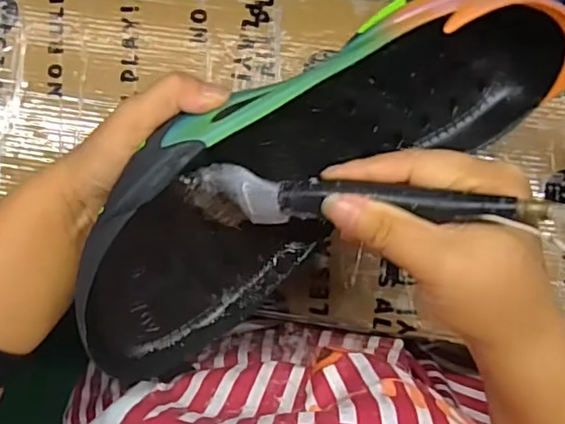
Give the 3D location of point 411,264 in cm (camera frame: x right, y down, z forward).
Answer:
(5.2, 2.2, 24.7)

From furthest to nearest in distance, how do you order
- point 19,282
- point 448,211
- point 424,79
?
point 424,79 → point 19,282 → point 448,211

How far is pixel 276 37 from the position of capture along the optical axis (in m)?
0.417

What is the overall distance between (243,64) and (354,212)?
0.202 metres

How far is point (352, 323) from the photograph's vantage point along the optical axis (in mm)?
402

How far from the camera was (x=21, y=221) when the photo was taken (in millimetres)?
278

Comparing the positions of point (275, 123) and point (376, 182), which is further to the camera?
point (275, 123)

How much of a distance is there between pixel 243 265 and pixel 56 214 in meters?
0.103

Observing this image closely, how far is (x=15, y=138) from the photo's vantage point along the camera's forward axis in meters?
0.407

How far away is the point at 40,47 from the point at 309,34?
0.196 metres

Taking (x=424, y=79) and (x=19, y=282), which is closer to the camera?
(x=19, y=282)

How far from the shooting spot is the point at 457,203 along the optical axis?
24.6cm

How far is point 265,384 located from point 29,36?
30.0 cm

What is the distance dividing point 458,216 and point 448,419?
0.289ft

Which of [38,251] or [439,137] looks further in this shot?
[439,137]

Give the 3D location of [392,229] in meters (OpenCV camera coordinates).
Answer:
(0.045, 0.007, 0.249)

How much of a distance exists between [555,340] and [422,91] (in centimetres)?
14.1

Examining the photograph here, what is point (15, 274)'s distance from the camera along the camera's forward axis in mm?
277

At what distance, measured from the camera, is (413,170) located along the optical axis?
0.258 meters

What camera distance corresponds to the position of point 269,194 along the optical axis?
0.282m

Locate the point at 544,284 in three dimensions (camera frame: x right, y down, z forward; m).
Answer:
(0.107, 0.030, 0.252)

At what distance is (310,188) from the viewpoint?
0.886 feet

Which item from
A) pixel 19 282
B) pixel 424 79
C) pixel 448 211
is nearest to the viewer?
pixel 448 211
